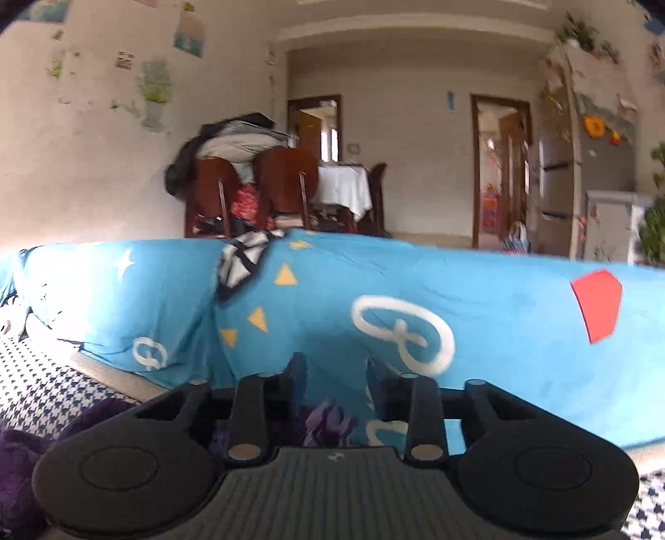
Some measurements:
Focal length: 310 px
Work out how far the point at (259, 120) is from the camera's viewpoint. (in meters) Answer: 1.411 m
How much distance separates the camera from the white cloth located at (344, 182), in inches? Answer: 66.6 in
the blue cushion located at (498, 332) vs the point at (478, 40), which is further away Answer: the point at (478, 40)
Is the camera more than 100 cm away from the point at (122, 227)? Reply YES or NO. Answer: YES
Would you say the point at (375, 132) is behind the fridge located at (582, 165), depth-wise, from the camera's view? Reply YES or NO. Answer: YES
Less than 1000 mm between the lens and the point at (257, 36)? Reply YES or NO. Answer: NO
